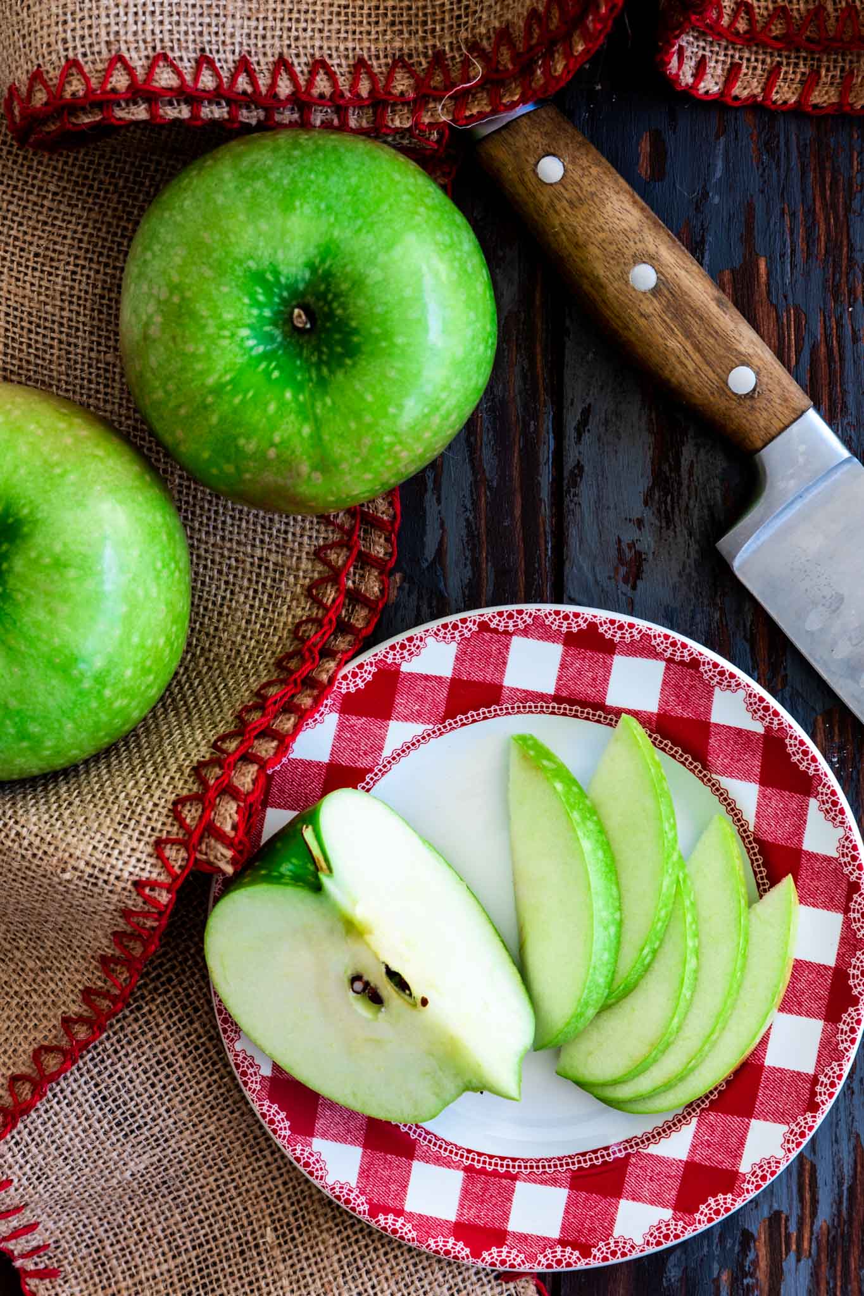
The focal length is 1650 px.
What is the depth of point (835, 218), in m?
0.394
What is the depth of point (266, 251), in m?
0.327
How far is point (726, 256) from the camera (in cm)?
39.3
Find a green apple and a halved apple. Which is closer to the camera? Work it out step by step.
Green apple: at (304, 319), depth ≈ 33.1 cm
Halved apple: at (368, 965), depth ≈ 37.3 cm
Depths: 33.1 < 37.3
Answer: green apple
